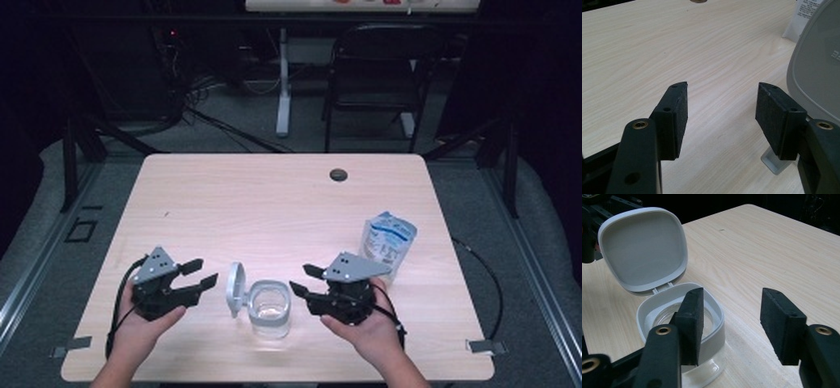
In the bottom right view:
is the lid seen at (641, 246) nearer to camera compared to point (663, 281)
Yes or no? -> Yes
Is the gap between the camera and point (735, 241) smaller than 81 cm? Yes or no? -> Yes
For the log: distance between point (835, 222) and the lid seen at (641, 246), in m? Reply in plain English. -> The direct distance between point (835, 222) and the lid seen at (641, 246) works out to 2.075 m.
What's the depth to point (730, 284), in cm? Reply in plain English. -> Along the camera's viewing axis, point (730, 284) is 33.8 cm out.
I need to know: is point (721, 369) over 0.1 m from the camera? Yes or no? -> Yes
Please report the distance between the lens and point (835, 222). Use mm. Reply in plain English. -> The estimated depth of point (835, 222) from the camera is 1663 mm.
